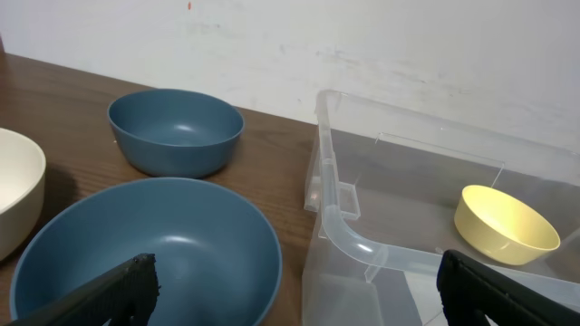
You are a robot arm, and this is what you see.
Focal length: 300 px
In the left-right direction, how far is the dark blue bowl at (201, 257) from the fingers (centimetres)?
Estimate: 8.4 cm left.
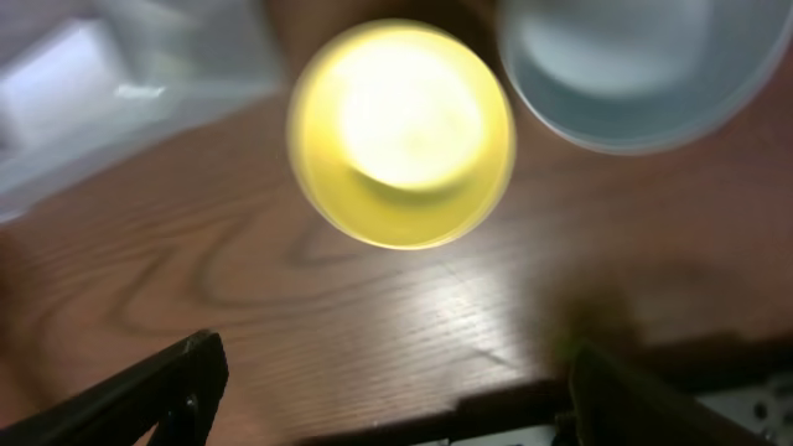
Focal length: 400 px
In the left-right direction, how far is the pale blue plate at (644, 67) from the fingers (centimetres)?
Estimate: 14.1 cm right.
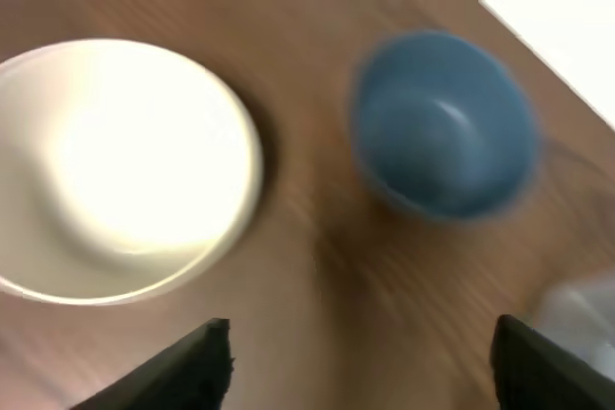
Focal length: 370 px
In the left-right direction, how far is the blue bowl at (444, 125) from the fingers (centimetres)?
Estimate: 9.2 cm right.
